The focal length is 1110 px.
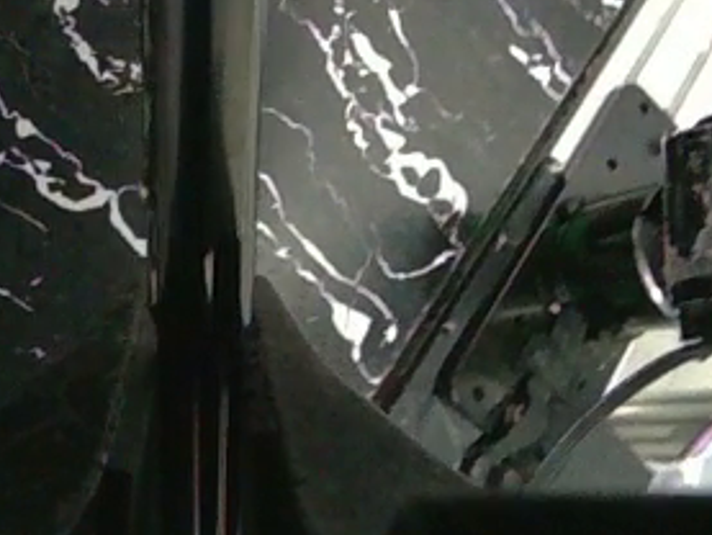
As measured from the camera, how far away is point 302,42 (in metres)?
0.475

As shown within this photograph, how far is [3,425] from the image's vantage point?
3.49 inches

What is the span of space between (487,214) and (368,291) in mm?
76

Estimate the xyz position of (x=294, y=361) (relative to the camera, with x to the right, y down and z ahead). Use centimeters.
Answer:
(-0.6, 0.9, 10.6)

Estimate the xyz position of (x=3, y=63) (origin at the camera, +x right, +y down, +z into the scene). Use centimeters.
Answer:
(-13.3, -7.7, 40.1)

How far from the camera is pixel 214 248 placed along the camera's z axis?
0.344ft

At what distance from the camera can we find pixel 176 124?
9.6 cm

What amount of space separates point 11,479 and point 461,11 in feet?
1.559

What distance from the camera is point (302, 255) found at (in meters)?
0.459

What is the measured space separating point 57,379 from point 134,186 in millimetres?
333

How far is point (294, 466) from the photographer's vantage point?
8.2 cm

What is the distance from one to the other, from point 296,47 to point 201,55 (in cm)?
38.8

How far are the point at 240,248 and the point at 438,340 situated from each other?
1.262 feet

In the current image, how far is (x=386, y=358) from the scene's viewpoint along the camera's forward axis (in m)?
0.475

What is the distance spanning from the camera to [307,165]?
0.467 metres

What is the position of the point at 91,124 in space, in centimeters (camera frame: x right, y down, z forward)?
(-10.2, -5.5, 41.7)

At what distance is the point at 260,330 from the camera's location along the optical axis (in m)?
0.115
